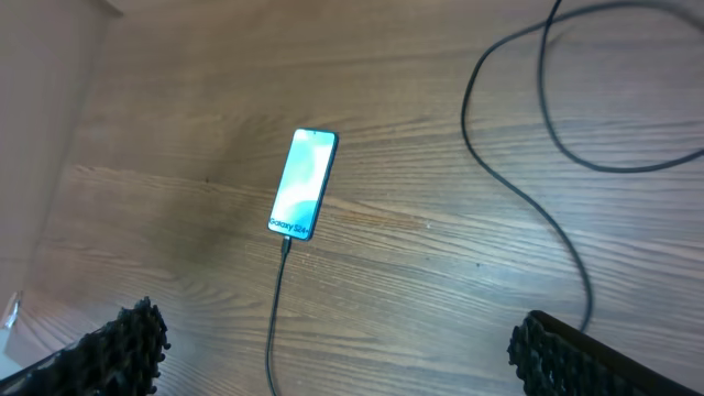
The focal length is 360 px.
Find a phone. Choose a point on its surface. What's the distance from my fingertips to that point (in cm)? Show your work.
Where the fingertips would meet: at (348, 327), depth ~ 9.5 cm
Phone: at (314, 144), depth ~ 52.2 cm
Forward = object depth - fingertip depth = 52.2 - 9.5 = 42.7 cm
Right of the fingertips ~ -5.1 cm
Down from the fingertips ~ -11.0 cm
Straight-line distance = sqrt(forward**2 + right**2 + down**2) = sqrt(42.7**2 + (-5.1)**2 + (-11.0)**2) = 44.4 cm
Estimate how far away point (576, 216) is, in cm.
36.9
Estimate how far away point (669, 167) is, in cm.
34.5
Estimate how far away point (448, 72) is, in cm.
46.7
